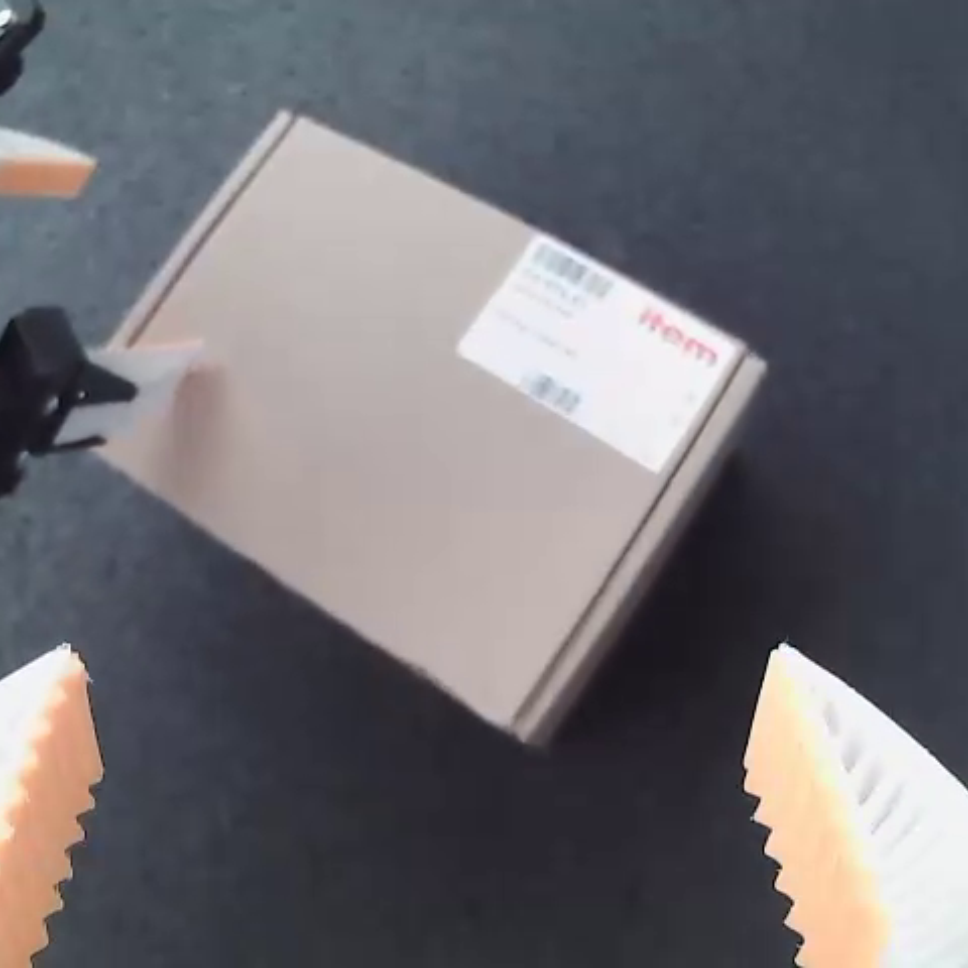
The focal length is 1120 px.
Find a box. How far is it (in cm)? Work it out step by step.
Position in the image: (460, 432)
Opposite edges: (302, 593), (525, 224)
Size in pixels = √((525 − 302)² + (593 − 224)²) = 431 px
Actual size ≈ 12.7 cm
Distance = focal length × actual size / size in pixels = 1120 × 12.7 / 431 = 33.0 cm
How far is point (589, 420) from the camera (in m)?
0.300
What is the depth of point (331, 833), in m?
0.382
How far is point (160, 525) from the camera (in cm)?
42.2
